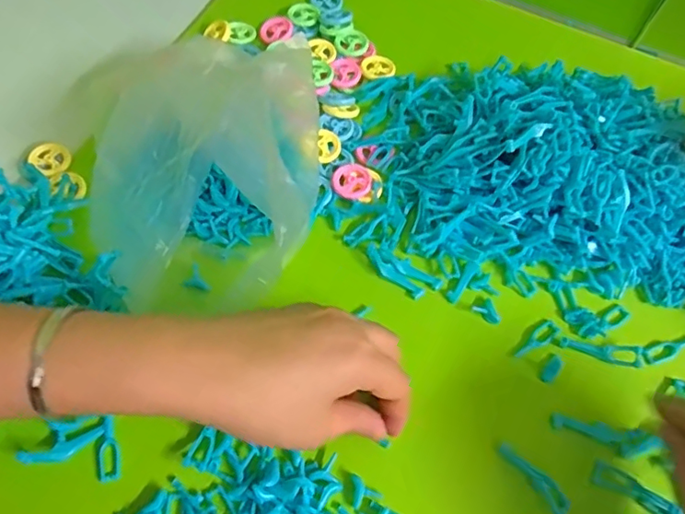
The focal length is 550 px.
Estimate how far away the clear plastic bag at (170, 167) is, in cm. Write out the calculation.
Endpoints: (203, 36), (203, 312)
Physical span ~ 17.5 cm
Span in the image = 312 - 36 = 276 px
Depth = focal length * physical span / span in the image = 550 * 17.5 / 276 = 34.9 cm
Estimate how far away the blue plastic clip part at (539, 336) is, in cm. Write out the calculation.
Endpoints: (512, 354), (559, 328)
Physical span ~ 3.6 cm
Span in the image = sqrt((559 - 512)**2 + (354 - 328)**2) = 54 px
Depth = focal length * physical span / span in the image = 550 * 3.6 / 54 = 36.7 cm
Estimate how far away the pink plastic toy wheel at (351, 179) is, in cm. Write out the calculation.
Endpoints: (330, 181), (373, 181)
Physical span ~ 3.2 cm
Span in the image = 373 - 330 = 43 px
Depth = focal length * physical span / span in the image = 550 * 3.2 / 43 = 40.9 cm
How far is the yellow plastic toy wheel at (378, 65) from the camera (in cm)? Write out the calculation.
Endpoints: (360, 67), (395, 67)
Physical span ~ 3.0 cm
Span in the image = 395 - 360 = 35 px
Depth = focal length * physical span / span in the image = 550 * 3.0 / 35 = 47.1 cm
